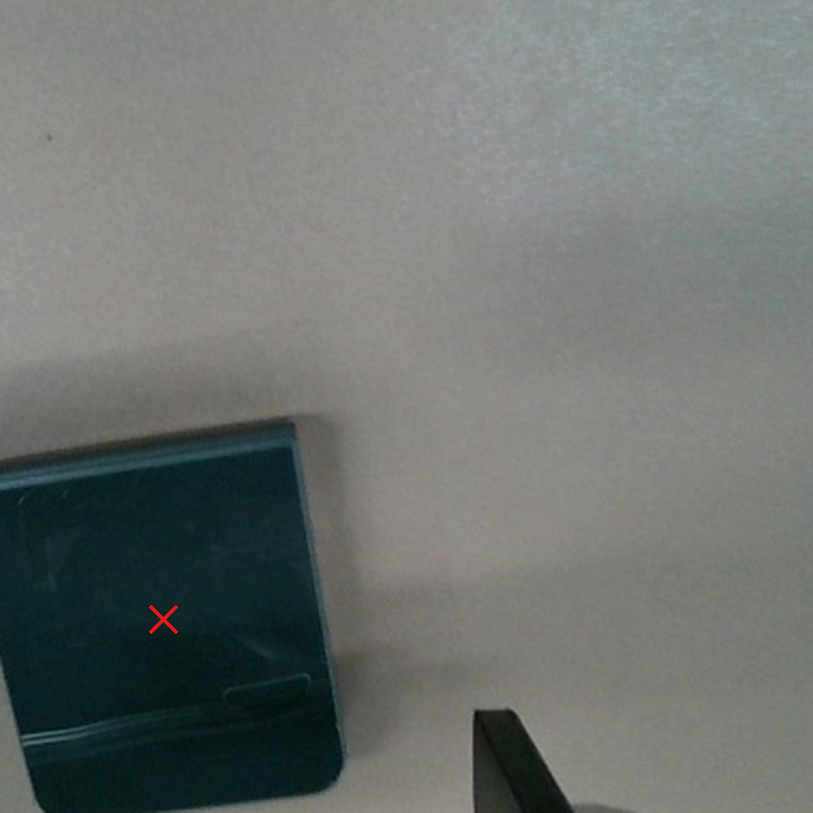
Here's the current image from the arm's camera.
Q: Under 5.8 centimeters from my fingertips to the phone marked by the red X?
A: yes
